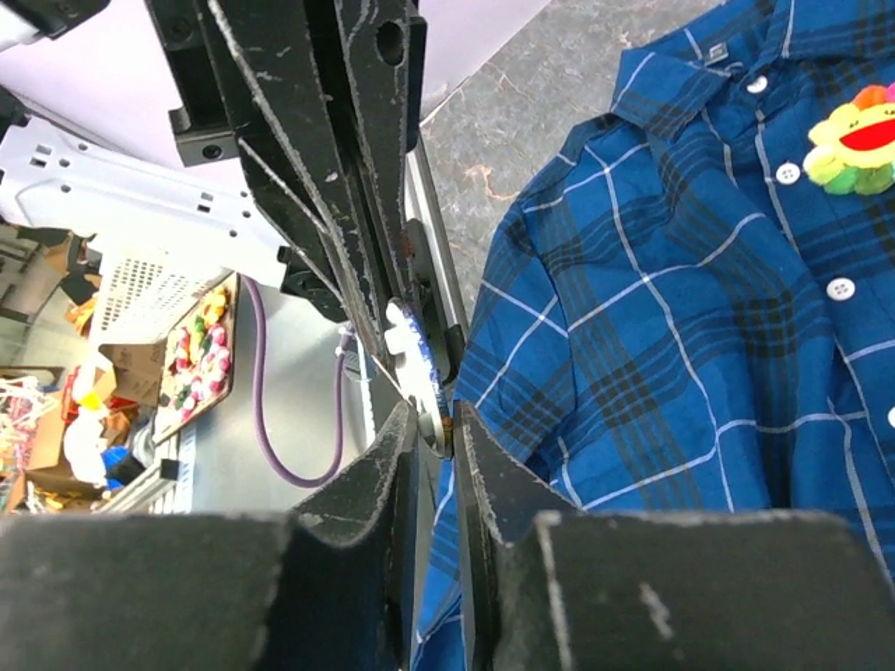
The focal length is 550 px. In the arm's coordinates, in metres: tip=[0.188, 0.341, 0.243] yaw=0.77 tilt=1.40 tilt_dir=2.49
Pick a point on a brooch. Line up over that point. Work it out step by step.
Brooch: pixel (849, 160)
Spot straight below the gripper: (699, 516)
Offset right in the picture ≈ 0.124 m
Offset up in the picture ≈ 0.174 m
Picture right, in the arm's axes = (cos(yaw), sin(yaw)) = (cos(0.77), sin(0.77)) = (0.718, 0.696)
Picture up, in the arm's axes = (-sin(yaw), cos(yaw)) = (-0.696, 0.718)
Move = offset right × picture right + offset up × picture up = 0.124 × (0.718, 0.696) + 0.174 × (-0.696, 0.718) = (-0.032, 0.211) m
Target = tip + move = (0.188, 0.341) + (-0.032, 0.211) = (0.156, 0.552) m
Length of the move = √((-0.032)² + 0.211²) = 0.213 m
Already lined up (within 0.02 m)? 0.213 ≥ 0.02, so no
